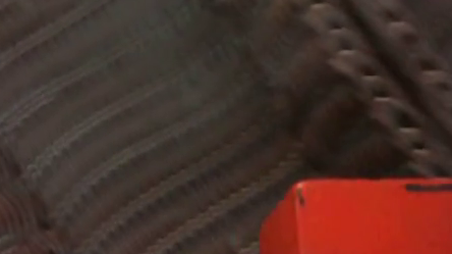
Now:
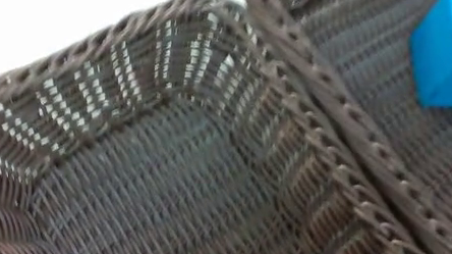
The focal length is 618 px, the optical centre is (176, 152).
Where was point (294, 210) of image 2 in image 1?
[267, 63]
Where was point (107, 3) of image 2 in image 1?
out of view
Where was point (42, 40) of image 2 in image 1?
out of view
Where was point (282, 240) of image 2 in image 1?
[251, 99]
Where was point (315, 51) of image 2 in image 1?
out of view
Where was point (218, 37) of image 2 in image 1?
out of view
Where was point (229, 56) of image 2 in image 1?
out of view
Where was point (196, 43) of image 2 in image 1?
out of view
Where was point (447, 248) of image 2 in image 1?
[450, 108]
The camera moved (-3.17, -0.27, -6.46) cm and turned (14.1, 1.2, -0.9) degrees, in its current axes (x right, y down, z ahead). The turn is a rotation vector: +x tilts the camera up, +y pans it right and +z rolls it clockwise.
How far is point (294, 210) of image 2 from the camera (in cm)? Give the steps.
Match in image 1: (267, 63)
Lens distortion: small
With the camera's turn undone = (267, 63) rotated by (-14.1, -1.2, 0.9) degrees = (254, 217)
Disparity in x = 254 − 294 = -40 px
Pixels from centre = 254 − 176 = 78 px
Depth = (focal length × move right − pixels from centre × move ahead) / disparity = (618 × (-3.17) − 78 × (-6.46)) / (-40) = (-1959.06 − (-503.88)) / (-40) = -1455.18 / (-40) = 36.4 cm
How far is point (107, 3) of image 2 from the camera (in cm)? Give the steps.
Match in image 1: out of view, so can't triangulate
Depth ≈ 42.0 cm
